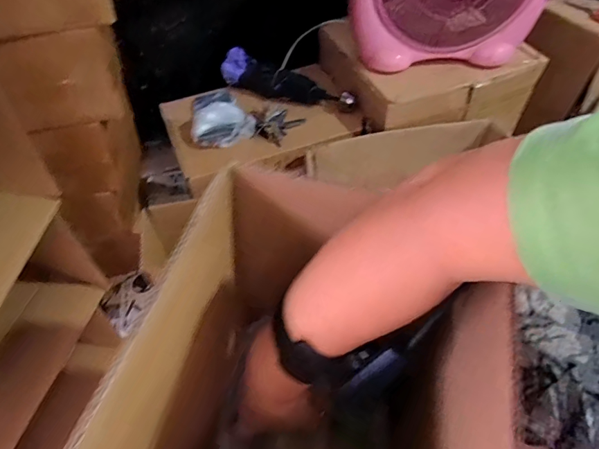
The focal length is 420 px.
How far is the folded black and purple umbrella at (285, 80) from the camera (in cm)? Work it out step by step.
Edge pixels: (224, 57), (351, 110)
Physical size ≈ 28.2 cm
Size in the image = √((351 - 224)² + (110 - 57)²) = 138 px
Distance from the camera = focal length · physical size / size in the image = 420 · 28.2 / 138 = 85.8 cm
